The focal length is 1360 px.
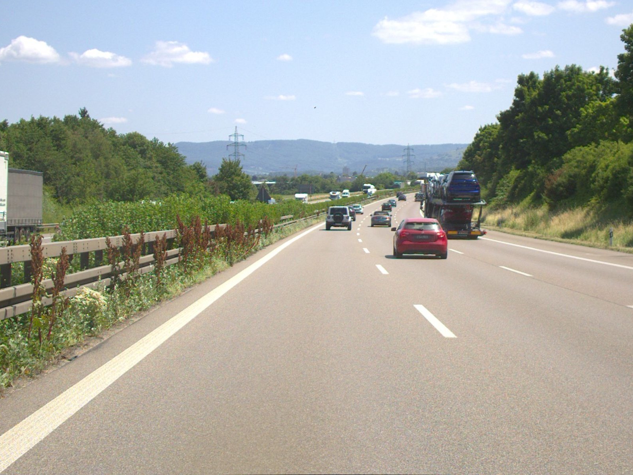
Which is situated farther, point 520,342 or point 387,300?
point 387,300

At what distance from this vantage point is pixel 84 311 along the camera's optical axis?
16325 millimetres

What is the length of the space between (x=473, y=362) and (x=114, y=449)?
6184 millimetres

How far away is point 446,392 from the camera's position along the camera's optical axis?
39.1 ft

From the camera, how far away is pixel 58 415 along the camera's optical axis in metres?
10.4

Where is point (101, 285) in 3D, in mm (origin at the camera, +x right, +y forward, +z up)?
(-3033, 19198, -677)

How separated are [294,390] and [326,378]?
3.04 feet

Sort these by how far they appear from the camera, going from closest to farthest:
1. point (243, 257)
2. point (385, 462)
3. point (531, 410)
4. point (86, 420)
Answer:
1. point (385, 462)
2. point (86, 420)
3. point (531, 410)
4. point (243, 257)

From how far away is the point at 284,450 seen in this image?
8967mm

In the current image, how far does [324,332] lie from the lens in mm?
17868

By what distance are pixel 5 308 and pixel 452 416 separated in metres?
5.15

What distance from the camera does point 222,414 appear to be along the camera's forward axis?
415 inches

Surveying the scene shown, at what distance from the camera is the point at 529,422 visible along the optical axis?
407 inches

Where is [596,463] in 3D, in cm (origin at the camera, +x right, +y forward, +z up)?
(178, 861, -143)

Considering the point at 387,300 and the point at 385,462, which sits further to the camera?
the point at 387,300

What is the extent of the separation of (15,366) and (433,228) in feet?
109

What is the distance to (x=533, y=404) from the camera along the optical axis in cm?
1117

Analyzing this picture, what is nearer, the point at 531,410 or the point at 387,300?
the point at 531,410

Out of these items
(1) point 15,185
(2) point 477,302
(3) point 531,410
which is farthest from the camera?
(1) point 15,185

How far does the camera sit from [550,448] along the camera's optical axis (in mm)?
9128

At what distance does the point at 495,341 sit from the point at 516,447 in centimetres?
763

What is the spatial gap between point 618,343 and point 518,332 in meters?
1.73

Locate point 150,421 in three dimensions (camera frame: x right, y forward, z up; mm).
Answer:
(-1237, 10111, -1362)
